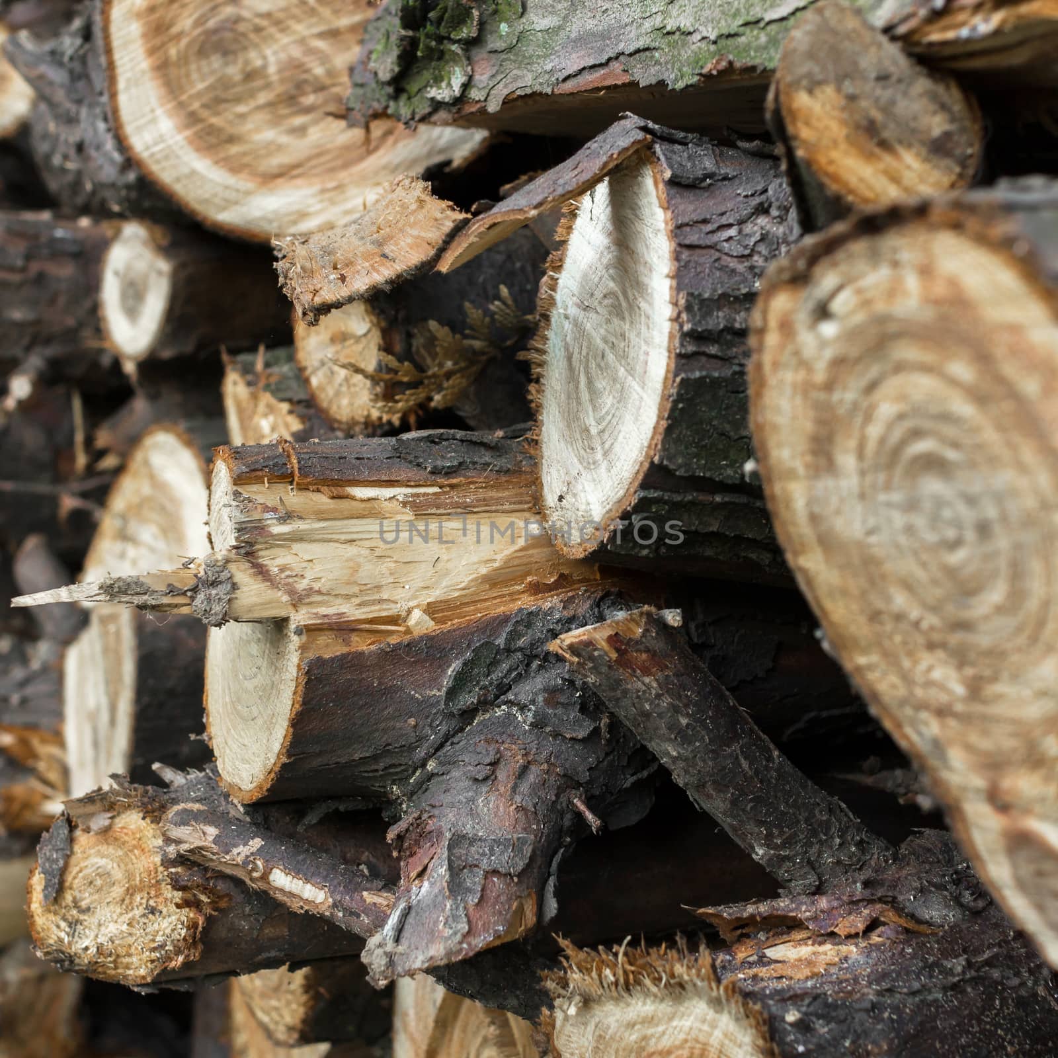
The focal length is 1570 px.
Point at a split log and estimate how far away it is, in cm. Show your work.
Position in the image: (359, 539)
Edge pixels: (20, 603), (537, 518)
Size in pixels = √((537 - 20)² + (603 - 518)²) = 524 px
Actual size ≈ 17.2 cm
Distance from the camera = focal length · actual size / size in pixels = 1570 · 17.2 / 524 = 51.5 cm
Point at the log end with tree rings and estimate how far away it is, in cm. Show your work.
Position in the image: (606, 352)
Edge pixels: (578, 555), (635, 156)
Size in pixels = √((635 - 578)² + (555 - 156)²) = 403 px
Actual size ≈ 12.7 cm
Distance from the camera = focal length · actual size / size in pixels = 1570 · 12.7 / 403 = 49.5 cm
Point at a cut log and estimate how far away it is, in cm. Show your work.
Position in the image: (652, 345)
Edge pixels: (639, 120), (655, 564)
Size in pixels = √((655 - 639)² + (564 - 120)²) = 444 px
Actual size ≈ 13.4 cm
Distance from the camera = focal length · actual size / size in pixels = 1570 · 13.4 / 444 = 47.4 cm
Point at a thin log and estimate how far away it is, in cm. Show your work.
Position in the image: (719, 751)
Edge pixels: (586, 627), (846, 875)
Size in pixels = √((846 - 586)² + (875 - 627)²) = 359 px
Actual size ≈ 11.2 cm
Distance from the camera = focal length · actual size / size in pixels = 1570 · 11.2 / 359 = 49.0 cm
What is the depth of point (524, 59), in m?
0.53
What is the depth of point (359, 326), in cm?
61.8
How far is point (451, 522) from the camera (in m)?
0.53
